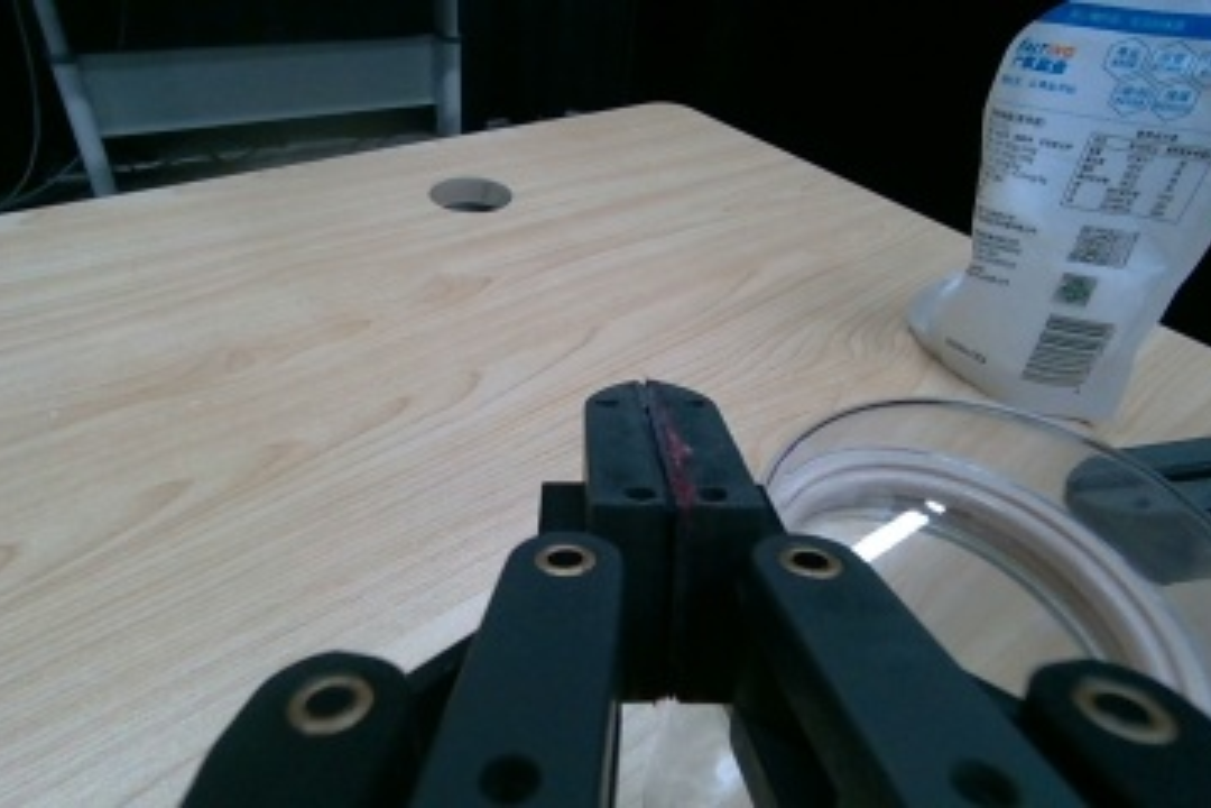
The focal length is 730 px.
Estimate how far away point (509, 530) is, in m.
0.246
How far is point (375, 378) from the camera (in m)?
0.299
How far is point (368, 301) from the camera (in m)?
0.341
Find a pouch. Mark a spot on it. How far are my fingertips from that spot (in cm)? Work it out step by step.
Where the fingertips would meet: pixel (634, 453), depth: about 11.4 cm
Pouch: pixel (1094, 203), depth: about 27.4 cm
Forward = object depth - fingertip depth = 27.4 - 11.4 = 16.0 cm
Right of the fingertips: about 18.8 cm
Down from the fingertips: about -8.4 cm
Straight-line distance = sqrt(forward^2 + right^2 + down^2) = sqrt(16.0^2 + 18.8^2 + (-8.4)^2) = 26.1 cm
